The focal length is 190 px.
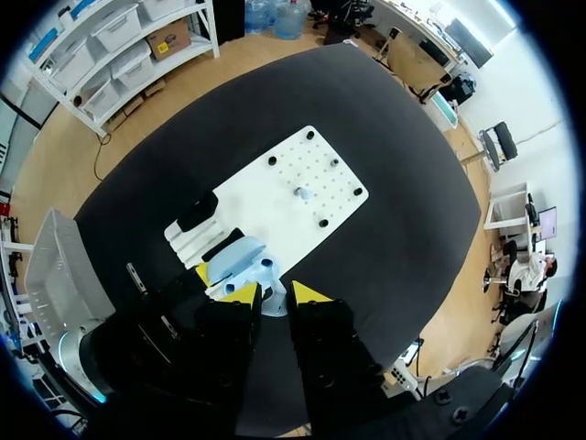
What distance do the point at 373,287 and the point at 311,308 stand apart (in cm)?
26.0

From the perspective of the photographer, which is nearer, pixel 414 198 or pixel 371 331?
pixel 371 331

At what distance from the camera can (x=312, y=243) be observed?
27.8 cm

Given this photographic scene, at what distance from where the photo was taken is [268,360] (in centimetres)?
24.8

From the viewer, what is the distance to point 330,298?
10.85 inches

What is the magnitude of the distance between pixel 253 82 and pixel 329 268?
1.213 ft

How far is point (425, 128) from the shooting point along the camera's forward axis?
360 mm

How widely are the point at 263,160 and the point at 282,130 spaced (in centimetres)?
6.9

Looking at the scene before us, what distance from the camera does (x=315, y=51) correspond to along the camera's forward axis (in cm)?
35.5

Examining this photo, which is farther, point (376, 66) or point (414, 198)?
point (376, 66)

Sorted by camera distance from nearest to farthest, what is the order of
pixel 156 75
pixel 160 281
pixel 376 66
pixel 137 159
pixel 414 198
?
pixel 160 281, pixel 137 159, pixel 414 198, pixel 376 66, pixel 156 75

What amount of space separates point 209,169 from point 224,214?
80mm

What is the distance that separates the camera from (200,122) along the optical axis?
293mm

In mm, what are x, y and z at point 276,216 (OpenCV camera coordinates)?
(-7, 4, 277)

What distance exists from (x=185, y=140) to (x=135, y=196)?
0.130 m

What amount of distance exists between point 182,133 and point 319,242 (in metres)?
0.292

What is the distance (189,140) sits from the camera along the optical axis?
28.6cm

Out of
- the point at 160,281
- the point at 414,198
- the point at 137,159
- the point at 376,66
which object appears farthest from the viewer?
the point at 376,66

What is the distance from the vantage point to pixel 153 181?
26.8cm

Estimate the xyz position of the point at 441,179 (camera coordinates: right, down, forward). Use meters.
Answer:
(0.384, -0.084, 0.342)

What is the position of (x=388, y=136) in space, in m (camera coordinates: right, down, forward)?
(0.222, -0.162, 0.335)

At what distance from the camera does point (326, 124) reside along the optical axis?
0.319 metres

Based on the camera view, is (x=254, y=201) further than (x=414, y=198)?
No
